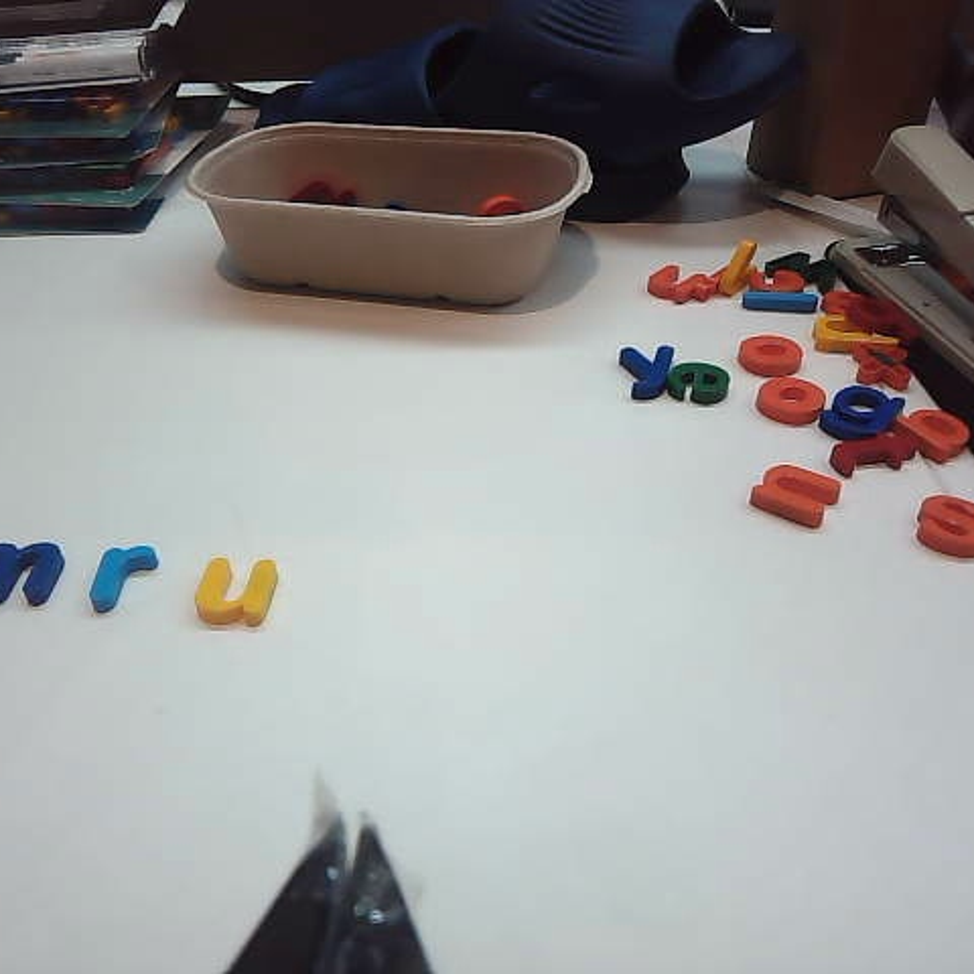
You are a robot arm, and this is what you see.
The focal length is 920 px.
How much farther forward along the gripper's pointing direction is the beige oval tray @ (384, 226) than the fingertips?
roughly 34.1 centimetres
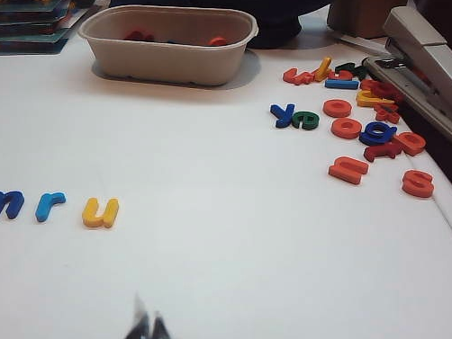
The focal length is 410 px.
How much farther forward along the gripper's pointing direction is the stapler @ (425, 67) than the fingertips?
roughly 30.0 centimetres
